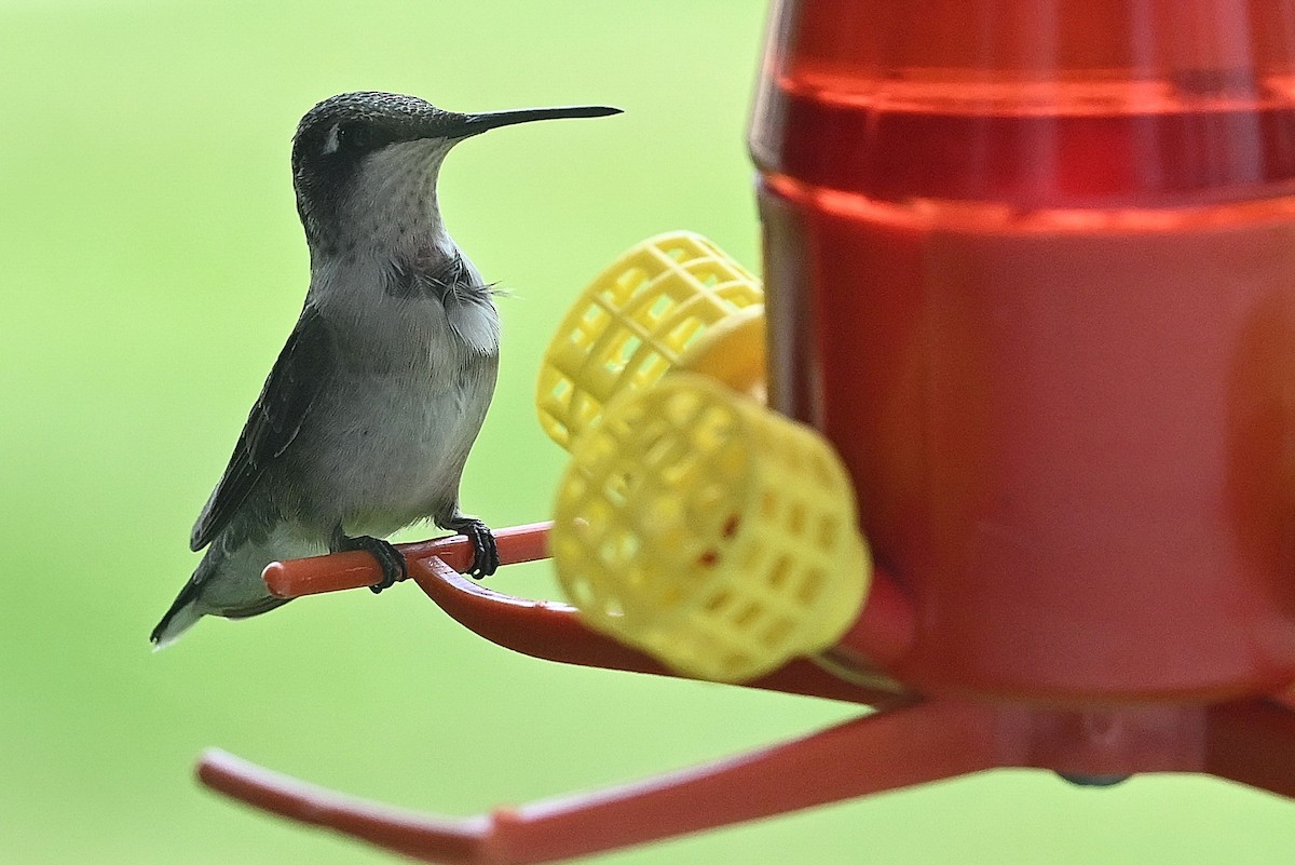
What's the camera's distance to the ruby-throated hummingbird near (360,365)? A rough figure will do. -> 25 cm
